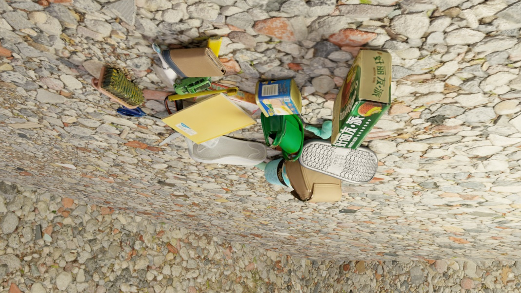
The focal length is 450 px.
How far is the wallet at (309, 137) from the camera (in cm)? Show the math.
Edges: (271, 144), (320, 138)
Real size across the line of sight: about 14.4 cm
Apparent size = sqrt((320 - 271)^2 + (144 - 138)^2) = 49 px
Distance from the camera = focal length * real size / apparent size = 450 * 14.4 / 49 = 132.2 cm
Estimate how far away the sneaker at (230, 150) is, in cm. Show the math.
Edges: (187, 147), (266, 153)
Real size across the line of sight: about 24.8 cm
Apparent size = sqrt((266 - 187)^2 + (153 - 147)^2) = 79 px
Distance from the camera = focal length * real size / apparent size = 450 * 24.8 / 79 = 141.3 cm
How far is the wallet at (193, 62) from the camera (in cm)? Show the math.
Edges: (161, 52), (225, 72)
Real size across the line of sight: about 13.9 cm
Apparent size = sqrt((225 - 161)^2 + (72 - 52)^2) = 67 px
Distance from the camera = focal length * real size / apparent size = 450 * 13.9 / 67 = 93.4 cm
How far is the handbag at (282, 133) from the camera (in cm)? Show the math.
Edges: (287, 114), (287, 160)
Real size across the line of sight: about 11.4 cm
Apparent size = 160 - 114 = 46 px
Distance from the camera = focal length * real size / apparent size = 450 * 11.4 / 46 = 111.5 cm
